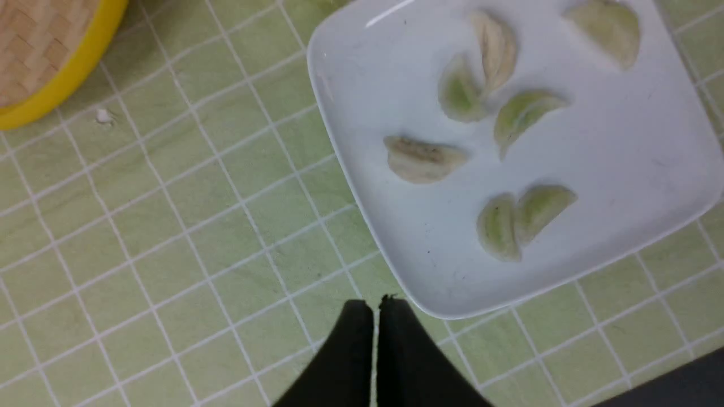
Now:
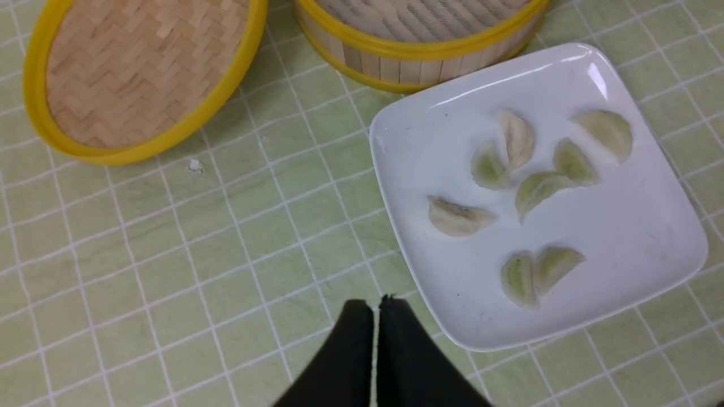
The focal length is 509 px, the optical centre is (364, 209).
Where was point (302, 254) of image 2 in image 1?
[245, 216]
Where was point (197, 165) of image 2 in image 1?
[105, 116]
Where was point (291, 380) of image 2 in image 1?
[248, 361]
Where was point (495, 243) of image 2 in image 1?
[470, 186]
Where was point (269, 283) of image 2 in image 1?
[210, 253]
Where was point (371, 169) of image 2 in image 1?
[315, 106]
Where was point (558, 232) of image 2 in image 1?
[546, 167]
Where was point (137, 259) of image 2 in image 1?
[55, 236]
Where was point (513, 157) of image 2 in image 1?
[489, 75]
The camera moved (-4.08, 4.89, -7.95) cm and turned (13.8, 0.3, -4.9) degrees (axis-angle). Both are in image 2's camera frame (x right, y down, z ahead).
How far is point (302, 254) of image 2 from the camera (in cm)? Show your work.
Same point in image 1: (245, 216)
Lens distortion: small
Without the rotation = (245, 216) rotated by (-13.8, -0.3, 4.9) degrees = (233, 331)
Shift in y = 331 - 254 = 77 px
Pixels from centre = 331 - 209 = 122 px
Depth = (focal length · move down - pixels from centre · move ahead) / shift = (509 · 4.89 - 122 · (-7.95)) / 77 = (2489.01 - (-969.9)) / 77 = 3458.91 / 77 = 44.9 cm
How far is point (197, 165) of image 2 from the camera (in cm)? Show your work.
Same point in image 1: (105, 116)
Lens distortion: small
Without the rotation = (105, 116) rotated by (-13.8, -0.3, 4.9) degrees = (110, 218)
Shift in x = 110 - 197 = -87 px
Pixels from centre = 110 - 364 = -254 px
Depth = (focal length · move right - pixels from centre · move ahead) / shift = (509 · (-4.08) - (-254) · (-7.95)) / (-87) = (-2076.72 - 2019.3) / (-87) = -4096.02 / (-87) = 47.1 cm
